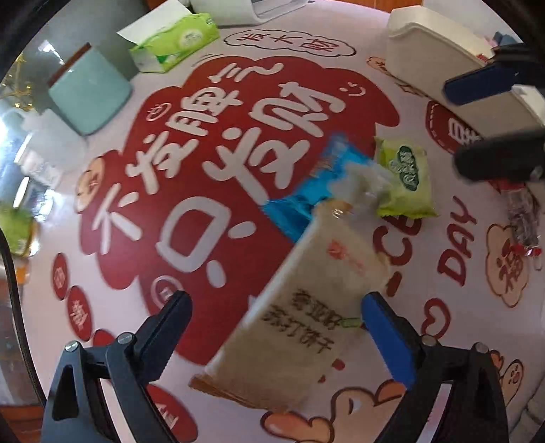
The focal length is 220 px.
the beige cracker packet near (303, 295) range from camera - 10.4 centimeters
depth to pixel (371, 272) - 11.0 centimeters
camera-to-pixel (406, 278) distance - 12.2 centimeters
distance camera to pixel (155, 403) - 10.9 centimeters
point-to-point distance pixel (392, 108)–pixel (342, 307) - 19.5 centimeters
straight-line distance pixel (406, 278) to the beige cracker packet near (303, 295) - 7.7 centimeters
